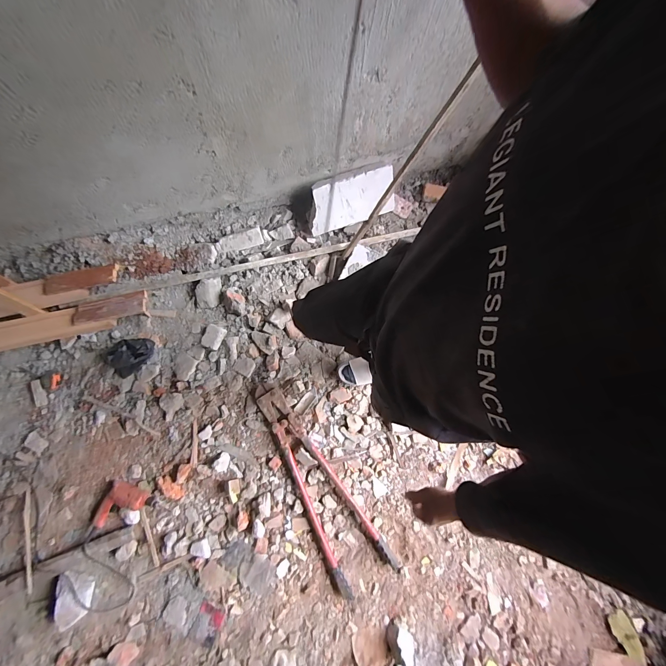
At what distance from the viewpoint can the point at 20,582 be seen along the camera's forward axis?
3.782 feet

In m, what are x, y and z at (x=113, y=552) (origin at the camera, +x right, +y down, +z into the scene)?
(-0.850, 0.850, 1.182)

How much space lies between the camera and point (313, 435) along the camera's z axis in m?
1.257

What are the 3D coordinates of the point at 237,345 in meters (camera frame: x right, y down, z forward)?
(-0.411, 0.055, 1.312)

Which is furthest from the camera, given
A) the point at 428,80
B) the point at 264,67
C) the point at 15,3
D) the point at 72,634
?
the point at 72,634

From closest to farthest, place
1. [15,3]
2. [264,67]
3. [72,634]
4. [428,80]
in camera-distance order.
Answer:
[15,3], [264,67], [428,80], [72,634]

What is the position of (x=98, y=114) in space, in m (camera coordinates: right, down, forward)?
(-0.636, -0.594, 0.829)

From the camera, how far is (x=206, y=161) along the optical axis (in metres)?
1.067

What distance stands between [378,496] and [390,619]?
17.61 inches

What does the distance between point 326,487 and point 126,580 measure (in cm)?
83.7

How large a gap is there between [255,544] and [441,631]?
0.792 meters

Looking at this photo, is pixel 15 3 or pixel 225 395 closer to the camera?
pixel 15 3

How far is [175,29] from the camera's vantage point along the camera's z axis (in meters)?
0.694

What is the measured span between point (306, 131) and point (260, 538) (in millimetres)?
1516

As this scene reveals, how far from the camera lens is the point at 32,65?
0.697 meters

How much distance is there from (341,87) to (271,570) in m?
1.717

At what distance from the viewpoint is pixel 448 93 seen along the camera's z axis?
1057mm

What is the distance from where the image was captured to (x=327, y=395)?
4.237 feet

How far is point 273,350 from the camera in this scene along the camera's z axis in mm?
1308

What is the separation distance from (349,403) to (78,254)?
1305 millimetres

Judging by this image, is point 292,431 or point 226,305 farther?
point 226,305

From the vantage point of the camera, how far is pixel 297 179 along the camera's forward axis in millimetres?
1268
